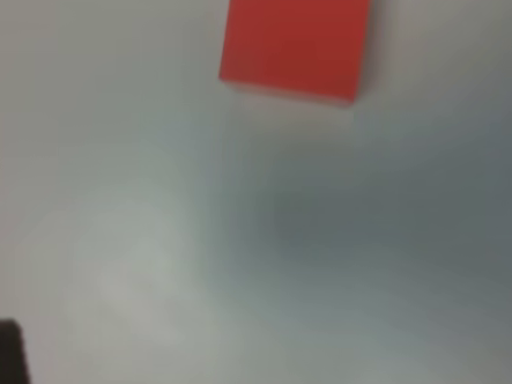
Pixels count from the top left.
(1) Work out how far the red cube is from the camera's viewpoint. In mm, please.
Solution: Roughly 193 millimetres
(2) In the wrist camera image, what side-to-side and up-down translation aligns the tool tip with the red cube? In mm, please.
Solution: Right 5 millimetres, up 37 millimetres
